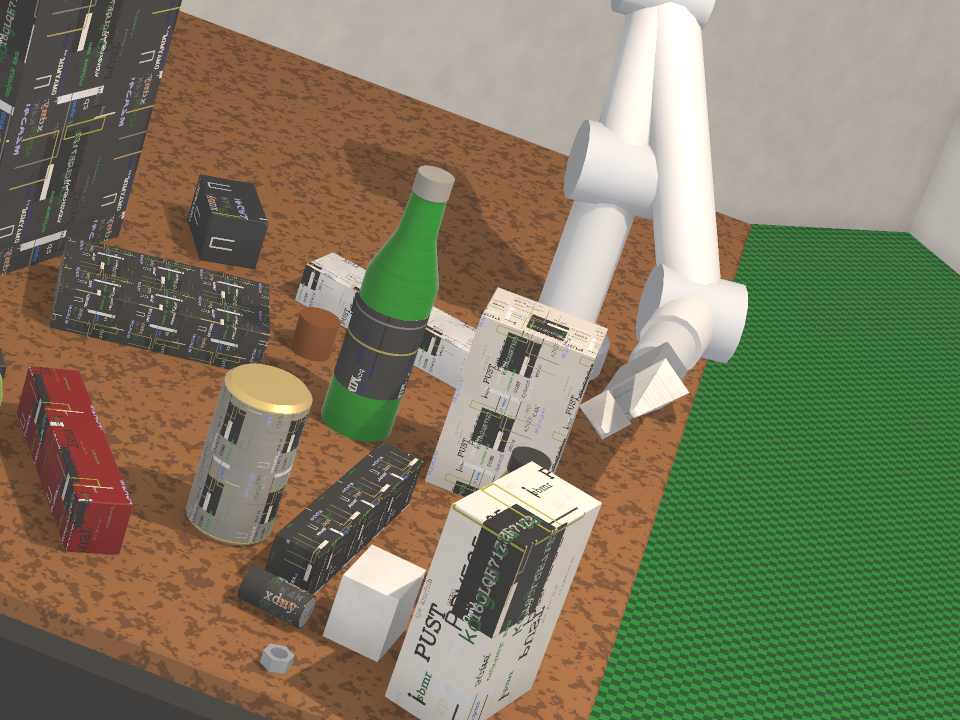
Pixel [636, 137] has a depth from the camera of 7.3 feet.
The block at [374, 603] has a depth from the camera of 5.9 feet.
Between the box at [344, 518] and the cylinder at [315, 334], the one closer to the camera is the box.
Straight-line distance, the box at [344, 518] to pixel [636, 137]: 1.7 feet.
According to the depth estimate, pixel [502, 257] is 8.2 feet from the camera.
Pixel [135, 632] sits 5.8 feet from the camera.
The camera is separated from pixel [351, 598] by 5.9 feet.
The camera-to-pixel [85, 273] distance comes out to 6.9 feet.
